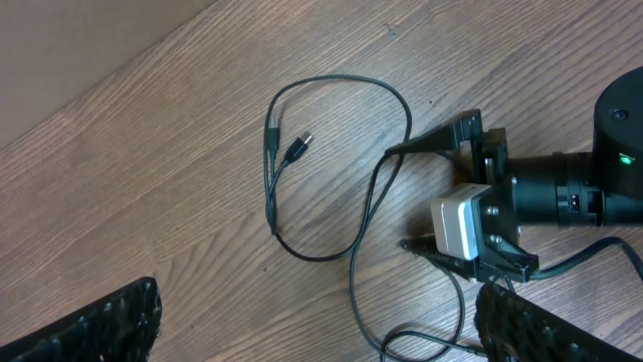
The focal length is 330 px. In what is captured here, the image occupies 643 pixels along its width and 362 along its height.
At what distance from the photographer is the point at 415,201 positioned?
36.0cm

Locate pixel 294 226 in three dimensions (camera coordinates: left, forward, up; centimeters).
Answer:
(3.2, 37.8, -5.2)

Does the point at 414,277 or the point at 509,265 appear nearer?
the point at 509,265

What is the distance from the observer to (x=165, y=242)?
400 mm

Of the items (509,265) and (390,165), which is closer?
(509,265)

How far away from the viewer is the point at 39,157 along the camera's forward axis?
43.6 centimetres

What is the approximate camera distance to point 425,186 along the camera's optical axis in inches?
14.14

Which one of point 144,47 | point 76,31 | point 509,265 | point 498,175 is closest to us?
point 509,265

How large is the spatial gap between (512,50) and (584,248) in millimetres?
222

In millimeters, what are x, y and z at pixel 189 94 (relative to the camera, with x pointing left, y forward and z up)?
(167, 408, 110)

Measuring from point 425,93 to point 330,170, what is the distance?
0.138 m

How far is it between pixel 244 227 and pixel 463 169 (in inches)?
10.09

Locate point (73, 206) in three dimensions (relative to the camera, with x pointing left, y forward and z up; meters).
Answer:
(0.325, 0.423, -0.033)

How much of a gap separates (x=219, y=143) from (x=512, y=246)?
0.323 m

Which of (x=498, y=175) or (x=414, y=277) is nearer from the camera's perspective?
(x=498, y=175)

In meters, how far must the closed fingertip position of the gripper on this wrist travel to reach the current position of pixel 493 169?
0.208

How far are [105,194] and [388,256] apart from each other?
0.362 m

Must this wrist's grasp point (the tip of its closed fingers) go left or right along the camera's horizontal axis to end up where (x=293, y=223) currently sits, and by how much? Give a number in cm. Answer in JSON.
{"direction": "left", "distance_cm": 3.2}

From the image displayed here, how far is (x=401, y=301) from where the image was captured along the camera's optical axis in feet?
1.165

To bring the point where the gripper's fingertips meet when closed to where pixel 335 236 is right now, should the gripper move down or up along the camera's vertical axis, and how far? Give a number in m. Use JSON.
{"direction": "down", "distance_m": 0.029}

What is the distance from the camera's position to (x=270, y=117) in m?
0.390

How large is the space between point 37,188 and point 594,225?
0.613 metres

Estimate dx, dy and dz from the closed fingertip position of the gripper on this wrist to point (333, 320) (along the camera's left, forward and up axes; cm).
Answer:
(-1.3, 26.9, -12.1)

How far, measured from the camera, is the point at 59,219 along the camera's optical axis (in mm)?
425

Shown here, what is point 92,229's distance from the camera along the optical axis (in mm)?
417

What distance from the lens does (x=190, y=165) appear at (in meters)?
0.402

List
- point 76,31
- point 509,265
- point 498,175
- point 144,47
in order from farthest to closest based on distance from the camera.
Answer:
point 144,47 → point 76,31 → point 498,175 → point 509,265
